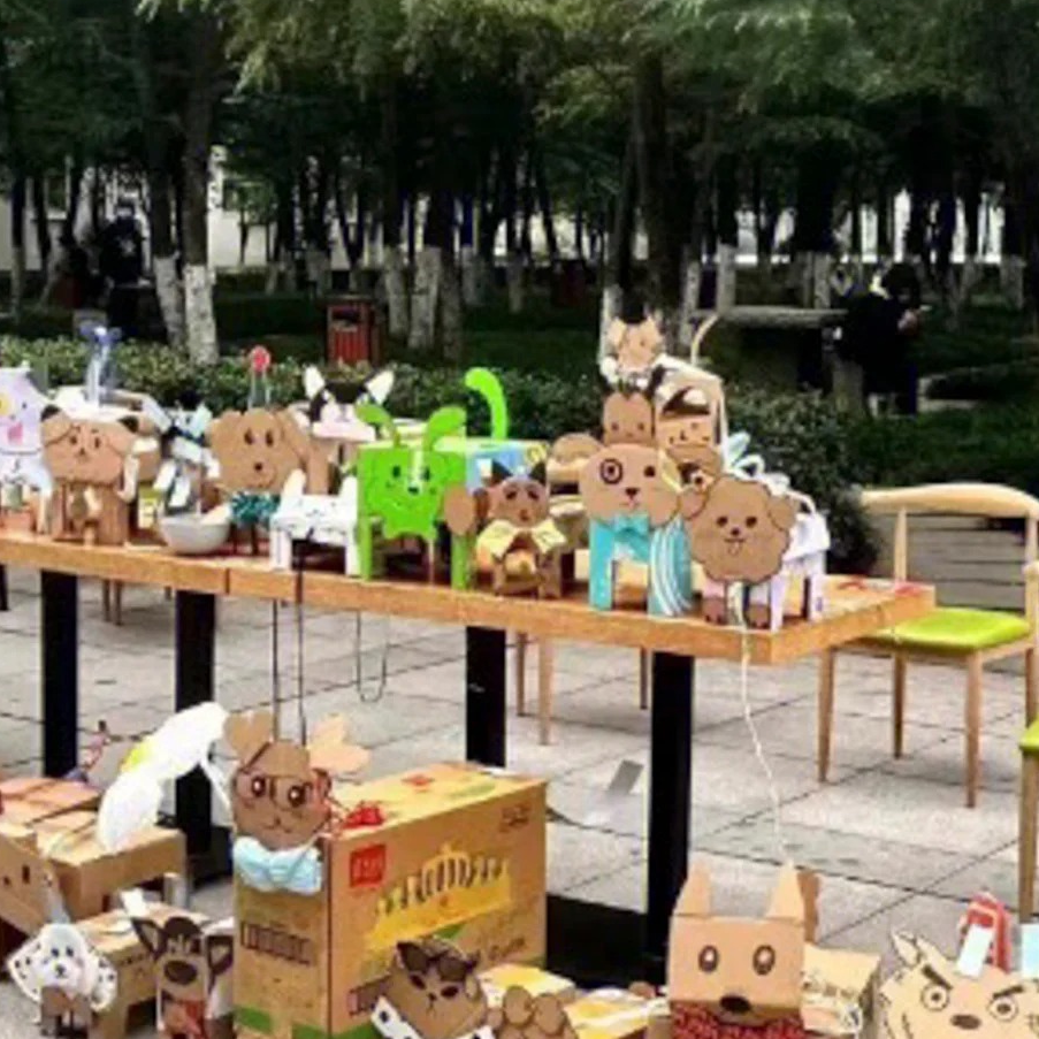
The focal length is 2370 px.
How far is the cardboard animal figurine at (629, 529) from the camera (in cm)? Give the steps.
Opposite edges: (637, 443), (650, 614)
Physical size ≈ 34.2 cm
Size in pixels = √((650 - 637)² + (614 - 443)²) = 171 px
Distance from the camera = focal length × physical size / size in pixels = 2370 × 34.2 / 171 = 474.0 cm
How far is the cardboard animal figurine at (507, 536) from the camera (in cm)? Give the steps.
Opposite edges: (449, 535), (567, 536)
Physical size ≈ 25.1 cm
Size in pixels = √((567 - 449)² + (536 - 535)²) = 118 px
Distance from the camera = focal length × physical size / size in pixels = 2370 × 25.1 / 118 = 504.1 cm
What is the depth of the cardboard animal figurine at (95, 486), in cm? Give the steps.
Opposite edges: (89, 416), (89, 543)
Physical size ≈ 30.6 cm
Size in pixels = 543 - 416 = 127 px
Distance from the camera = focal length × physical size / size in pixels = 2370 × 30.6 / 127 = 571.0 cm
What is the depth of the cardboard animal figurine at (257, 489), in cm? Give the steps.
Opposite edges: (255, 408), (255, 553)
Physical size ≈ 33.0 cm
Size in pixels = 553 - 408 = 145 px
Distance from the camera = focal length × physical size / size in pixels = 2370 × 33.0 / 145 = 539.4 cm
